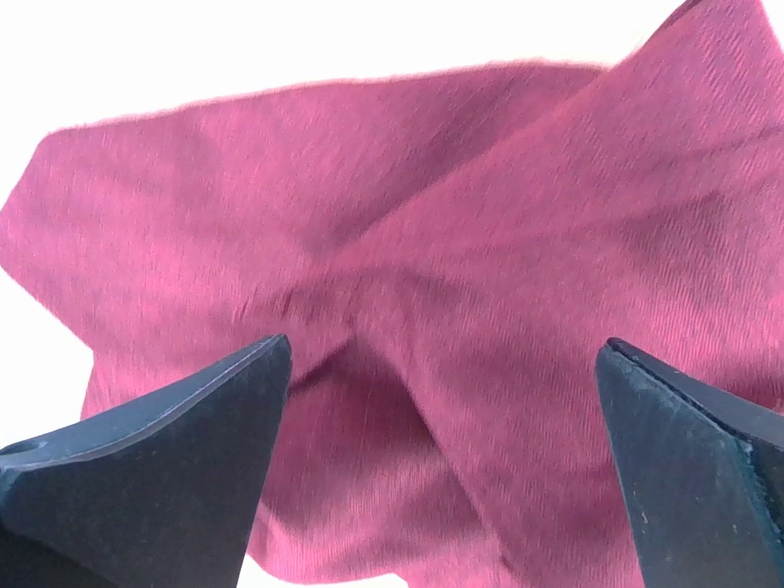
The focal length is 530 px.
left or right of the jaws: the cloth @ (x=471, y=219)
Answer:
Right
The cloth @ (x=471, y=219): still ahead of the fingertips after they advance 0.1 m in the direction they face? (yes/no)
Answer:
No
